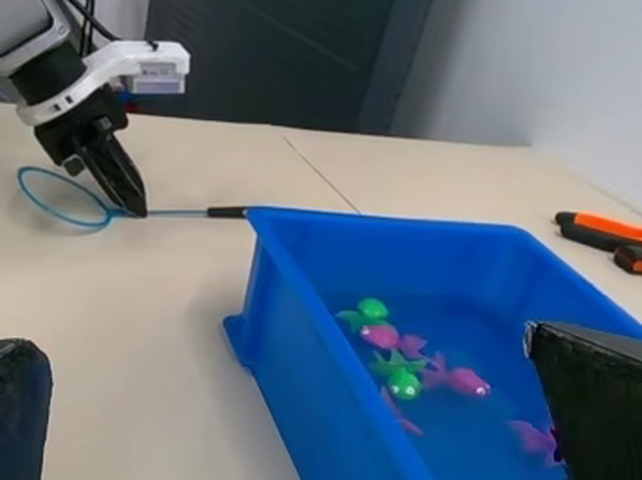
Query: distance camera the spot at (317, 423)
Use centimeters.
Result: 30.5 cm.
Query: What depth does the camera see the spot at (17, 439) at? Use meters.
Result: 0.077 m.
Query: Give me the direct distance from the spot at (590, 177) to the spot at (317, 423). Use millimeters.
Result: 730 mm.
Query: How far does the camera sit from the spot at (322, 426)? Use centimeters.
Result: 29.9 cm.
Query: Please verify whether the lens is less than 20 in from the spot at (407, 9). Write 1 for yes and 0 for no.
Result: 0
